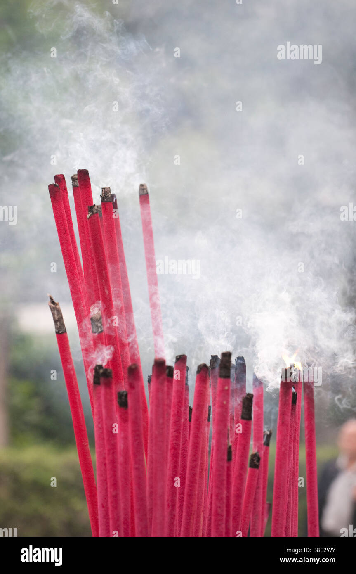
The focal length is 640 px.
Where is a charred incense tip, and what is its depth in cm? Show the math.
Pixel: (57, 316)
Edge pixels: (48, 294), (61, 333)
Apparent size = sqrt((61 - 48)**2 + (333 - 294)**2) = 41 px
Real size ~ 3.0 cm
Depth = focal length * real size / apparent size = 640 * 3.0 / 41 = 46.8 cm
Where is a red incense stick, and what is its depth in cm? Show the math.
Pixel: (129, 320)
Edge pixels: (113, 194), (145, 456)
Apparent size = sqrt((145 - 113)**2 + (456 - 194)**2) = 264 px
Real size ~ 21.4 cm
Depth = focal length * real size / apparent size = 640 * 21.4 / 264 = 51.9 cm
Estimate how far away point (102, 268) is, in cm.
48.7
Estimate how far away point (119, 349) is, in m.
0.50
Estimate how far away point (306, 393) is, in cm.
53.0
